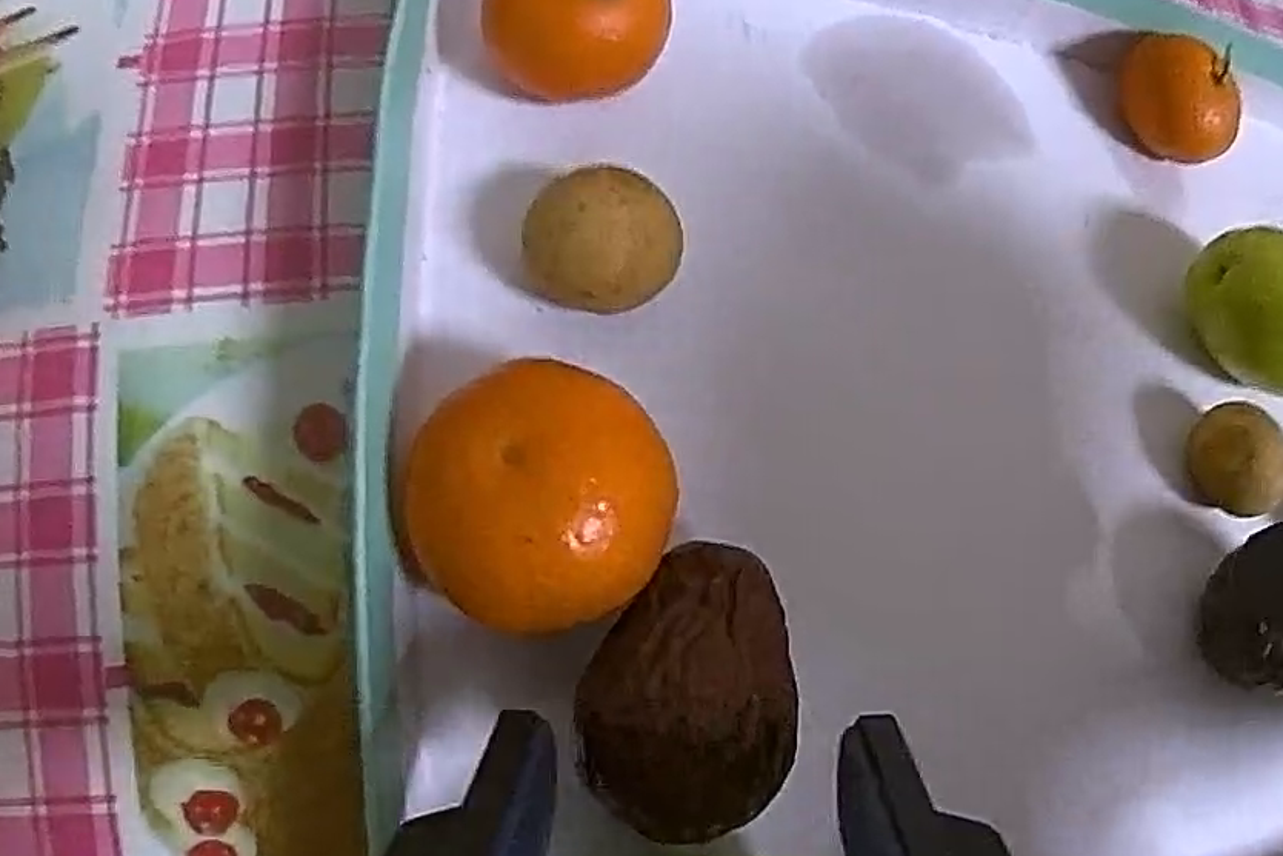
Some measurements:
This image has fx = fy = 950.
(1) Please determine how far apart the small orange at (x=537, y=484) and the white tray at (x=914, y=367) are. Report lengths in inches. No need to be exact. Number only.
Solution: 4
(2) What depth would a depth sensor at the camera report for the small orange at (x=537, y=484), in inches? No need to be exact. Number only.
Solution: 5
